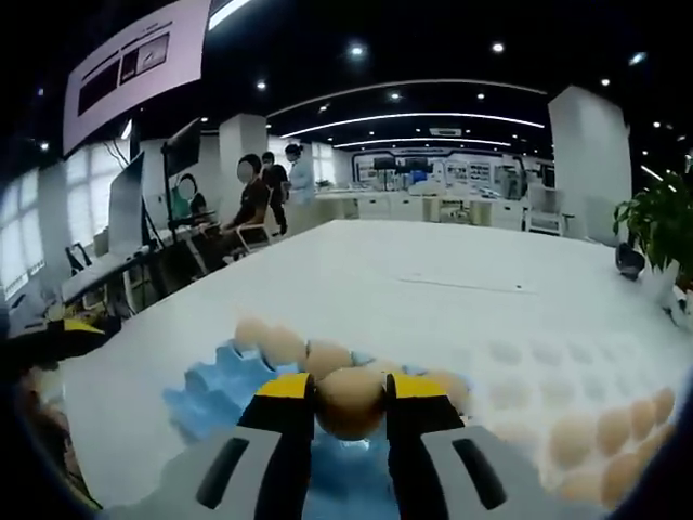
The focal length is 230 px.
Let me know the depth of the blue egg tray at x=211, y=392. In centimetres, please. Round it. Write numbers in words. Fifteen centimetres
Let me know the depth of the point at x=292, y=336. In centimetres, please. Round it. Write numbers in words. Twenty centimetres
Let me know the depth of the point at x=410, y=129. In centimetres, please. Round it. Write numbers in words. Four hundred eighty-one centimetres
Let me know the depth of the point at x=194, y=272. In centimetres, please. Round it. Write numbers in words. One hundred seventy-one centimetres
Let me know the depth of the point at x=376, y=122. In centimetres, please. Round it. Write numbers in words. Four hundred ninety-six centimetres
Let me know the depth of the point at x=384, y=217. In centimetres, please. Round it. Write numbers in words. Two hundred sixty-five centimetres
